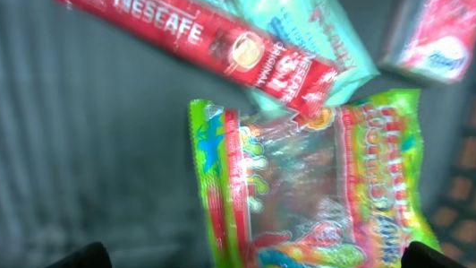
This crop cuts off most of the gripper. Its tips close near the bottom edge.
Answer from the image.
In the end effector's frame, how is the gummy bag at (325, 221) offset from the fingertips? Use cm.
4.2 cm right, 4.6 cm down, 7.4 cm forward
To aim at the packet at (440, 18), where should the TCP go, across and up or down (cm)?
11.7 cm right, 6.9 cm up
